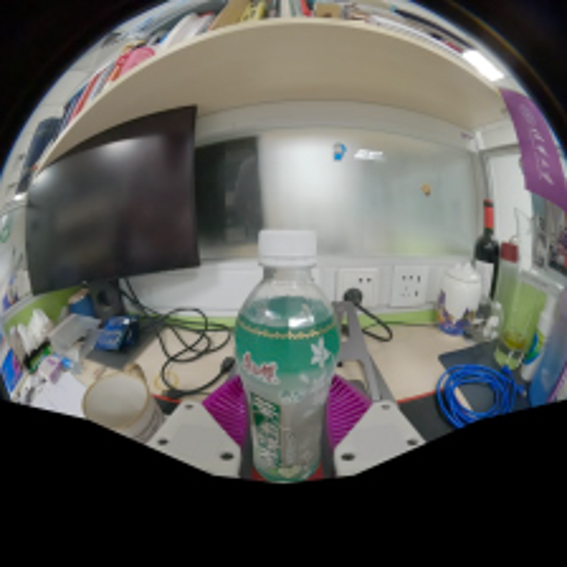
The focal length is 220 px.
Check whether the distance from the camera to the surface at x=332, y=274 exceeds 60 centimeters.
[A] No
[B] Yes
Answer: A
Guess how far the surface at x=261, y=368 is from the lens.
[A] 9 centimeters
[B] 19 centimeters
[C] 41 centimeters
[D] 4 centimeters
Answer: A
please estimate depth for the surface at x=416, y=203
[A] 78 centimeters
[B] 161 centimeters
[C] 333 centimeters
[D] 38 centimeters
Answer: D
